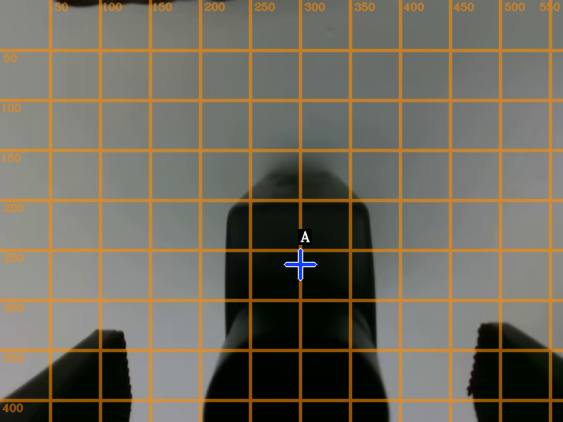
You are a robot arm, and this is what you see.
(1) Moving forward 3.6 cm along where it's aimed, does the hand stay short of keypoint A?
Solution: no
